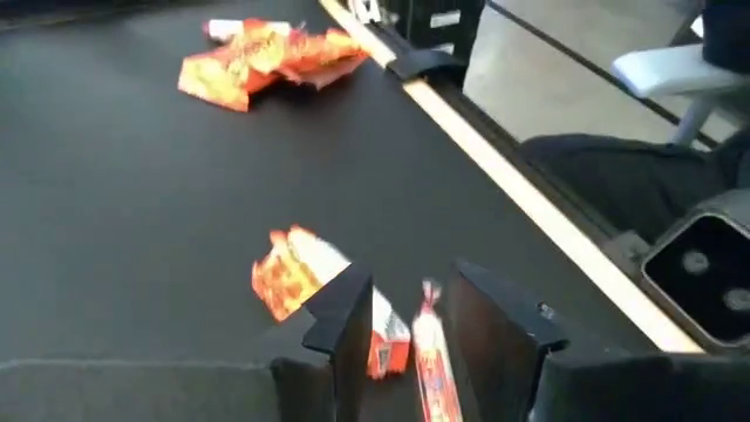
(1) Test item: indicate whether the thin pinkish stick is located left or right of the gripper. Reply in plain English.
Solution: My answer: right.
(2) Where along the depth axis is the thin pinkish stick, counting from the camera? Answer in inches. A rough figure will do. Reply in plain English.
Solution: 6 inches or so.
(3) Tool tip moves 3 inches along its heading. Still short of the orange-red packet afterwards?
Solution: No
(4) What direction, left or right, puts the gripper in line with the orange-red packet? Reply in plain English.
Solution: Left, judging by the image.
